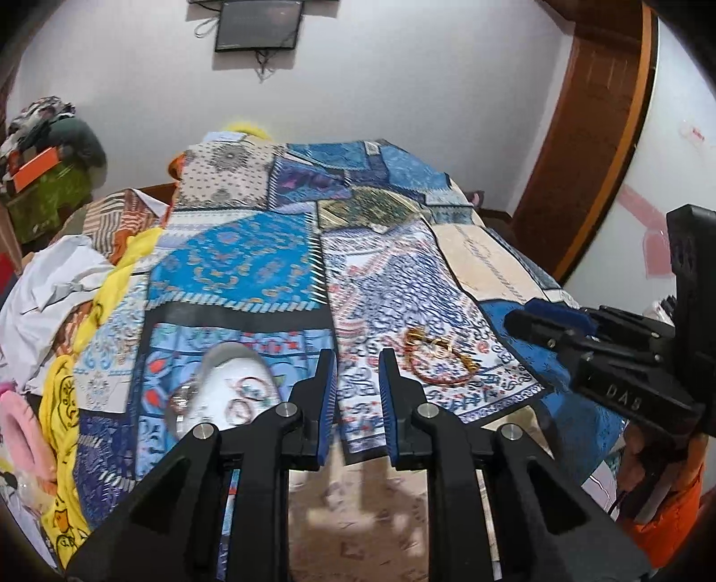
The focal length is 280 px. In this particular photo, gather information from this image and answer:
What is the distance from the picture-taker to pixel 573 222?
1.367 metres

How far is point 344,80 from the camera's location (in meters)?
1.137

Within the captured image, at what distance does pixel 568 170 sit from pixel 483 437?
2.105 meters

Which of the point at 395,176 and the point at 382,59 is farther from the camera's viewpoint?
the point at 382,59

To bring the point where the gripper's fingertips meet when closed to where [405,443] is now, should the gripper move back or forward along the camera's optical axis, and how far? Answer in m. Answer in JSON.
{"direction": "back", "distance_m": 0.062}

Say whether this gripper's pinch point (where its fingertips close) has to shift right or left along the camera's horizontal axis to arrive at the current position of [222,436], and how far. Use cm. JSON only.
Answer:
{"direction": "left", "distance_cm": 4.1}

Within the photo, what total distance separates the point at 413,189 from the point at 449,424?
0.743m

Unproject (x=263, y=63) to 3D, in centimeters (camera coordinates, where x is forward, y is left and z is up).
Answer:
(95.5, 47.1, 110.9)

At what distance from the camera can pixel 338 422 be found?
0.572 feet

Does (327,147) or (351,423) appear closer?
(351,423)

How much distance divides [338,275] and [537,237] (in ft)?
6.596

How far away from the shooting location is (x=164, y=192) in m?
0.719

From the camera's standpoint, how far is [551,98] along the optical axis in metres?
1.352

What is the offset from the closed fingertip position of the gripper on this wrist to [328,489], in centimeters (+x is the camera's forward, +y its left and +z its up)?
(0.7, 1.9, -9.0)

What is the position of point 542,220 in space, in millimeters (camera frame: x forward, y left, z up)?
(1689, -1379, 510)

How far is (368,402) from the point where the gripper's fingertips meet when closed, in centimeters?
7.3

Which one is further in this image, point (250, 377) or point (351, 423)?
point (250, 377)

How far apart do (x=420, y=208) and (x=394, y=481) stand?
0.556m

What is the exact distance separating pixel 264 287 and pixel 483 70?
6.116ft

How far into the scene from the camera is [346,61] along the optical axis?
3.473 ft

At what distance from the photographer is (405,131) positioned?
1442 mm

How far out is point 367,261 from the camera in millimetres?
363

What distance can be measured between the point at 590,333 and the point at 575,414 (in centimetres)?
8.1

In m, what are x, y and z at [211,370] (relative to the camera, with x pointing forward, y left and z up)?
(0.198, 0.122, -0.067)

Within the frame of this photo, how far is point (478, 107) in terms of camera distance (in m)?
1.390

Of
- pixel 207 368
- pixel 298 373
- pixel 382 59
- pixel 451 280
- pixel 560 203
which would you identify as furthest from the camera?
pixel 560 203

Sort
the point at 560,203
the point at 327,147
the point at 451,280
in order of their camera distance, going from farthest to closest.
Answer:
the point at 560,203 → the point at 327,147 → the point at 451,280
